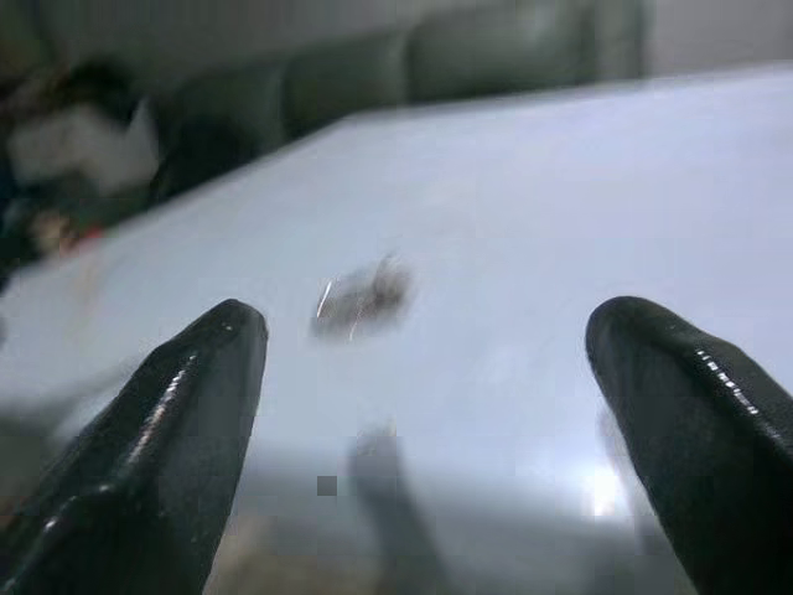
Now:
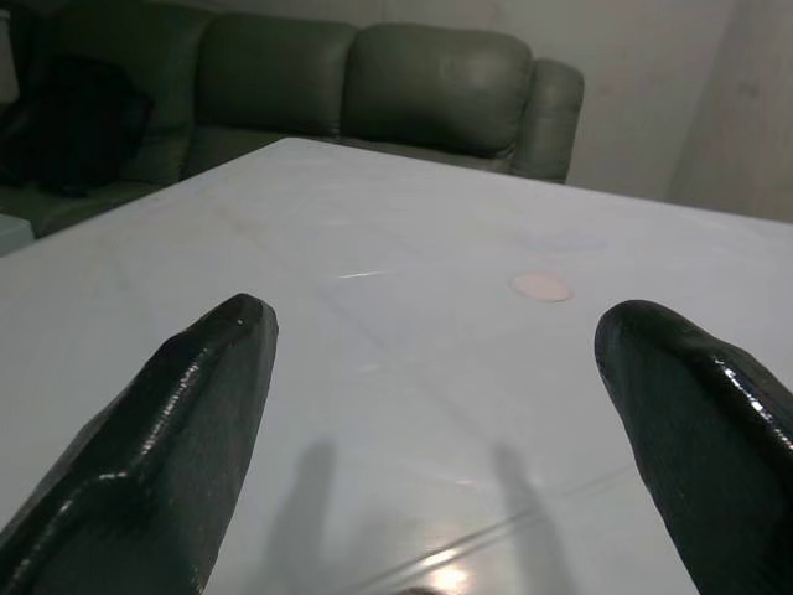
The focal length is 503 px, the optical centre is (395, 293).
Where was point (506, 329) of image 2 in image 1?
[470, 184]
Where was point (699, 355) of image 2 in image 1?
on the gripper
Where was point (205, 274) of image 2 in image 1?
[254, 199]
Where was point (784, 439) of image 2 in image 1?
on the gripper
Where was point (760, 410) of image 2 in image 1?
on the gripper
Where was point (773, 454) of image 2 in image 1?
on the gripper
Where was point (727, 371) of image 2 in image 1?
on the gripper
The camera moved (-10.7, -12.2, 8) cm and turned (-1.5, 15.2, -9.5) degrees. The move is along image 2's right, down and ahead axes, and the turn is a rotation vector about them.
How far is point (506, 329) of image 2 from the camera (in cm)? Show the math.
In image 1: (470, 184)
Lens distortion: small
With the camera's turn undone = (470, 184) rotated by (1.5, -15.2, 9.5) degrees = (354, 174)
Shift in y = 174 − 329 = -155 px
Pixels from centre = 174 − 293 = -119 px
Depth = (focal length × move down − pixels from centre × move ahead) ÷ shift = (503 × (-12.2) − (-119) × 8) ÷ (-155) = (-6136.6 − (-952)) ÷ (-155) = -5184.6 ÷ (-155) = 33.4 cm
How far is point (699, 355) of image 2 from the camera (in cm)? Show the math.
In image 1: it moves with the camera, so can't triangulate
Depth ≈ 7.3 cm
